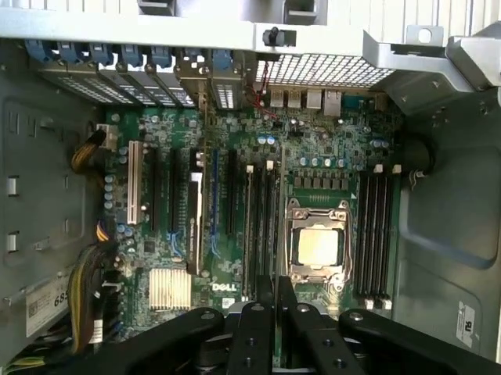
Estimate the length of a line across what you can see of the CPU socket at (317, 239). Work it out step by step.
Physical size ≈ 8.0 cm
Endpoints: (315, 281), (319, 208)
Size in pixels = √((319 - 315)² + (281 - 208)²) = 73 px
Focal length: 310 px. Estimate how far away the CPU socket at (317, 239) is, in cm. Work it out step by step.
Distance = focal length · physical size / size in pixels = 310 · 8.0 / 73 = 34.0 cm
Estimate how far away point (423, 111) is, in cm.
26.3
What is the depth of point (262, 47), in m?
0.18
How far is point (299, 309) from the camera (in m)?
0.11
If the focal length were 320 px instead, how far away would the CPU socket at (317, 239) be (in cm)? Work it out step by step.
Distance = focal length · physical size / size in pixels = 320 · 8.0 / 73 = 35.1 cm
